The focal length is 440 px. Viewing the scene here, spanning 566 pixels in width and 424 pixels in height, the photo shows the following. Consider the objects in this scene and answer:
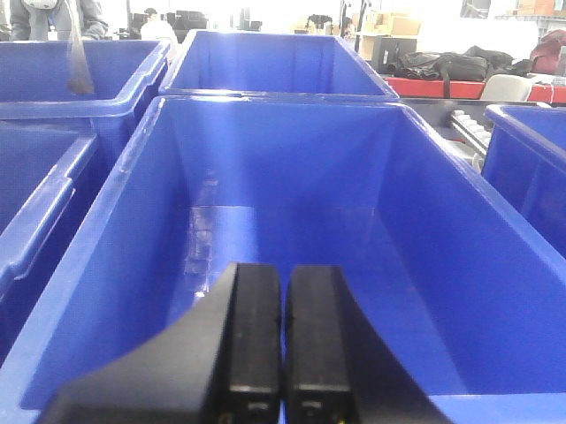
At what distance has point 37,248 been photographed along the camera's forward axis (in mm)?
315

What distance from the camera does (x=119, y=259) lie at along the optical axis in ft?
1.167

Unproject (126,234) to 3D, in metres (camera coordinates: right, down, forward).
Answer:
(-0.125, 0.036, 0.375)

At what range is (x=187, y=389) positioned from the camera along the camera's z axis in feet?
0.202

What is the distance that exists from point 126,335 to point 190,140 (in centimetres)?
30.7

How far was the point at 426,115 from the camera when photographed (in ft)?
3.661

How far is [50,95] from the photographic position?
2.584 ft

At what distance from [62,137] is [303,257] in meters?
0.316

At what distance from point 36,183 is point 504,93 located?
8.207 feet

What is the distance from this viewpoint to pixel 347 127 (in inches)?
24.10

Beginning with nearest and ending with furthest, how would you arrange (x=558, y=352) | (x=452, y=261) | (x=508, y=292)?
(x=558, y=352) → (x=508, y=292) → (x=452, y=261)

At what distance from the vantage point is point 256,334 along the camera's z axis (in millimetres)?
90

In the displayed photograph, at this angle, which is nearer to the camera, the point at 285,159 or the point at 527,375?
the point at 527,375

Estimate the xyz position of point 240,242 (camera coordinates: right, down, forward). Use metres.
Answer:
(-0.043, 0.068, 0.586)

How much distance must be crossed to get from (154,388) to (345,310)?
4.4 centimetres

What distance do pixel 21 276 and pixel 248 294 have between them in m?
0.255

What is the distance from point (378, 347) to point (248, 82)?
99.0 cm

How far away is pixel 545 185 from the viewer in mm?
502

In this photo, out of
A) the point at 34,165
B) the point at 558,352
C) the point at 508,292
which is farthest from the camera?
the point at 34,165

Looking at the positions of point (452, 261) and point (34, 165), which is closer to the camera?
point (452, 261)

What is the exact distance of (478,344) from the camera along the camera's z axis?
0.392 metres

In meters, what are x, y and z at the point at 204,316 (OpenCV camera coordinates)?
(-0.014, 0.025, 0.088)

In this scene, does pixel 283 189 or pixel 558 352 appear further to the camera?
pixel 283 189
